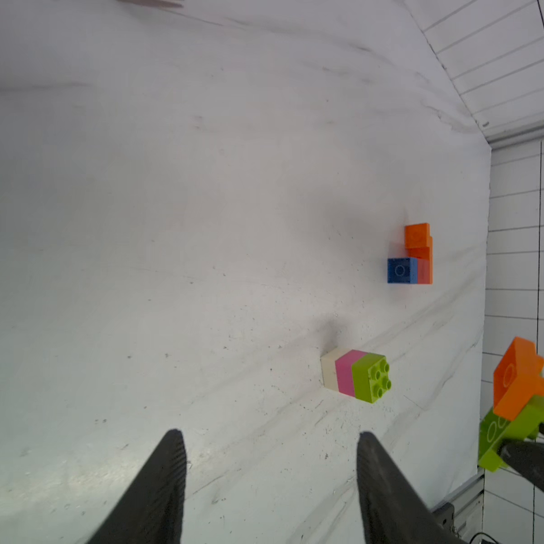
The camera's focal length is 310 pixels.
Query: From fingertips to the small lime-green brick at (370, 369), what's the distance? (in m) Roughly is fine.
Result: Roughly 0.21 m.
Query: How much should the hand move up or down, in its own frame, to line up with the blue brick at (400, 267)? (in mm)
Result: Go 89 mm down.
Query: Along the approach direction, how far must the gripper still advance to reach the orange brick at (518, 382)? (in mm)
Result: Roughly 57 mm.
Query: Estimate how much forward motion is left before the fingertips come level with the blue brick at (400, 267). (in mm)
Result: Something like 304 mm.
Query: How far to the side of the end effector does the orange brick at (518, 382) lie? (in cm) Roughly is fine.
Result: 13 cm right.
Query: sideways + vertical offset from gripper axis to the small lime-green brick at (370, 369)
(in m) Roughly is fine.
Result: You'd move 0.09 m right and 0.11 m down.
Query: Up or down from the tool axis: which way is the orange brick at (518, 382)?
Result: It's down in the gripper's frame.
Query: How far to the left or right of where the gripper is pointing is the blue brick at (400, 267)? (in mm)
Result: About 167 mm right.
